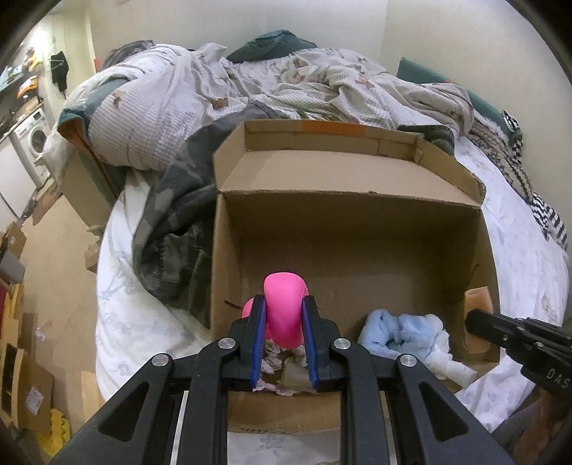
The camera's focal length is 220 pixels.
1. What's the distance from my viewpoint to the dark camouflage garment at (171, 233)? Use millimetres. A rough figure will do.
245 mm from the camera.
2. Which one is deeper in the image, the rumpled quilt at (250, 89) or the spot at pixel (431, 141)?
The rumpled quilt at (250, 89) lies farther out.
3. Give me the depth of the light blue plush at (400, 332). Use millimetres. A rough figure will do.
190 mm, roughly.
